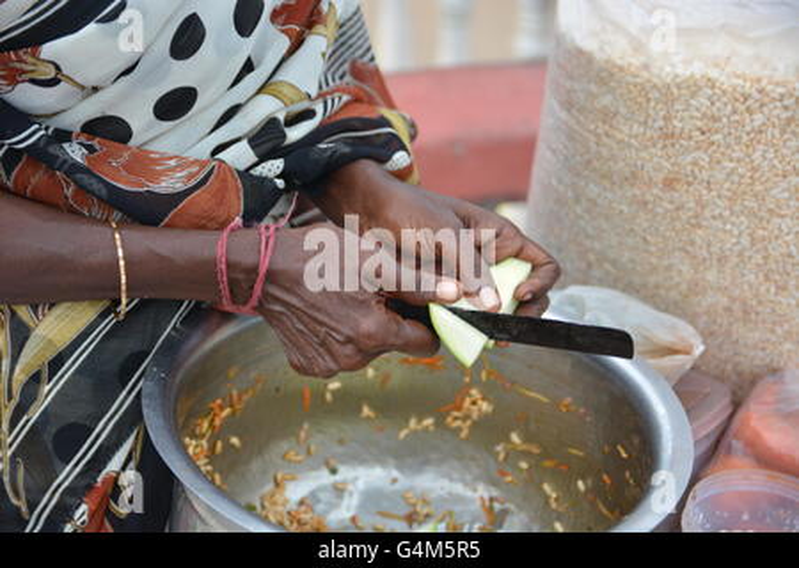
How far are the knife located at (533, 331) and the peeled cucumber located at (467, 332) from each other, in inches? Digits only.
1.5
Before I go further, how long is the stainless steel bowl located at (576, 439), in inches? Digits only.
14.1
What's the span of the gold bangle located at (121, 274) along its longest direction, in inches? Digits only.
2.3
